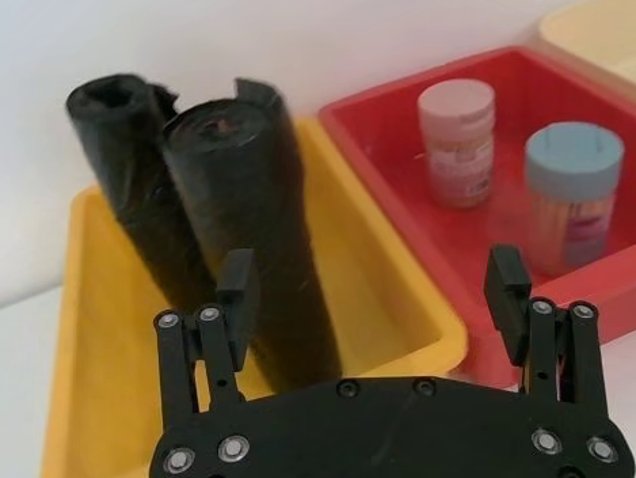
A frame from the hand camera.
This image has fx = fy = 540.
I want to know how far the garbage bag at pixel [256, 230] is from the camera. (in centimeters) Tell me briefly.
Around 20.8 centimetres.
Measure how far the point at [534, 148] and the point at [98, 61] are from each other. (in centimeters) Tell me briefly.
Looks like 26.9 centimetres.
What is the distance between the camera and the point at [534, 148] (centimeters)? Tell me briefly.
Around 28.4 centimetres.
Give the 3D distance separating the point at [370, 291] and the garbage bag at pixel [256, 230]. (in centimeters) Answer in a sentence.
It comes to 15.0 centimetres.
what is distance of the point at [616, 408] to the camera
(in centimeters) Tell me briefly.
Roughly 25.8 centimetres.
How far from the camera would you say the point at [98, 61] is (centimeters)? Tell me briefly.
Close to 33.9 centimetres.
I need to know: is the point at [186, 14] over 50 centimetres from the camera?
Nope
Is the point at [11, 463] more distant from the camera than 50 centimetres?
Nope
